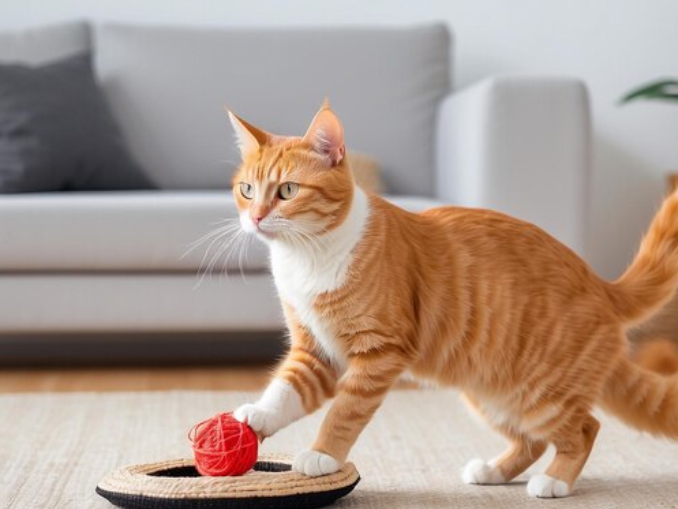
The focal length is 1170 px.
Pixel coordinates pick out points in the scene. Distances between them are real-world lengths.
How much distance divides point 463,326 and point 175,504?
1.60 feet

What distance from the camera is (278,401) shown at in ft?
5.46

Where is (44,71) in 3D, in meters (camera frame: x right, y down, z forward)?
(-0.86, -0.53, 3.43)

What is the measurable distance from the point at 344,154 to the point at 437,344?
0.31 m

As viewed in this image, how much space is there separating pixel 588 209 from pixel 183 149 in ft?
4.28

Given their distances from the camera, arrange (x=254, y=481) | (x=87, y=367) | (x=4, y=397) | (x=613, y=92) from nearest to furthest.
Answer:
(x=254, y=481), (x=4, y=397), (x=87, y=367), (x=613, y=92)

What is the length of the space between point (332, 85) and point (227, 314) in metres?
1.00

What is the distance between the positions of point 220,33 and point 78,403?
153cm

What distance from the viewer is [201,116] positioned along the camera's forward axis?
3.63 m

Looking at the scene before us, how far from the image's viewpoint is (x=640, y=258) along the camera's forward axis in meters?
1.86

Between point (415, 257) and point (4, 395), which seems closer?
point (415, 257)

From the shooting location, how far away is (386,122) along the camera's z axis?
367cm

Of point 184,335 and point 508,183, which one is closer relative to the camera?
point 508,183

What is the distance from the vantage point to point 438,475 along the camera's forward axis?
1903 millimetres

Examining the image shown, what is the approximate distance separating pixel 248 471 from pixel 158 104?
2.17 m

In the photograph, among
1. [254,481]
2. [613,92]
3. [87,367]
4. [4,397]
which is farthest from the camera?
[613,92]

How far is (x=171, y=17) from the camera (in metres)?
4.00

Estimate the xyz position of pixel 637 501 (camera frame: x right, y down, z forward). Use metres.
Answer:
(0.43, 0.36, 1.70)

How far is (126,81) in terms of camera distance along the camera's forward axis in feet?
12.0

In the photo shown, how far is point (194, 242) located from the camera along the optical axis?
290cm

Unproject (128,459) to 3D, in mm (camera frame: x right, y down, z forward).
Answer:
(-364, 355, 2031)

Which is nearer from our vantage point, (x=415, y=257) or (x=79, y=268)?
(x=415, y=257)

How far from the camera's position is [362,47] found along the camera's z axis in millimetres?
3728
